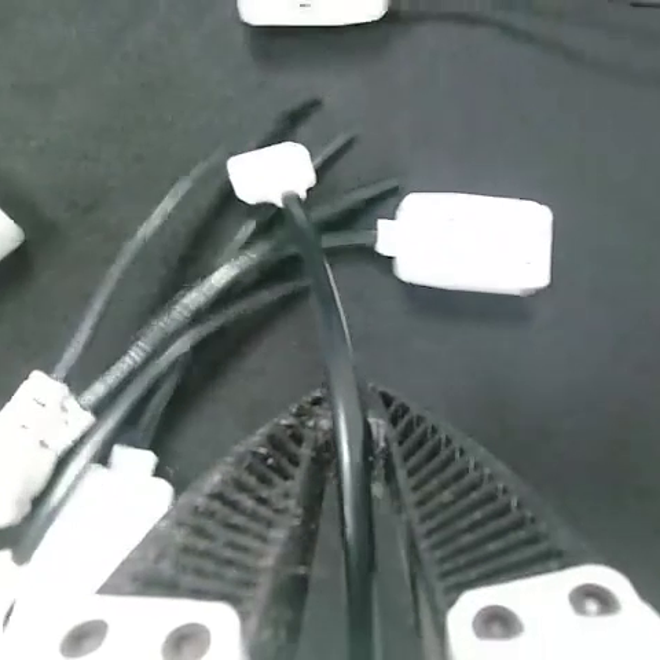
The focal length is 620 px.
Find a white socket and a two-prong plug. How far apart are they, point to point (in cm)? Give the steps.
White socket: pixel (468, 244), depth: about 20.5 cm
Two-prong plug: pixel (274, 173), depth: about 18.9 cm
Offset in the image plane: about 6.3 cm
Depth offset = 20.5 - 18.9 = 1.6 cm
Straight-line distance = sqrt(offset in the image plane^2 + depth offset^2) = sqrt(6.3^2 + 1.6^2) = 6.5 cm
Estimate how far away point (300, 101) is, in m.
0.218
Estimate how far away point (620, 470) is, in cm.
23.0
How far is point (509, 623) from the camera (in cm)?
7.4
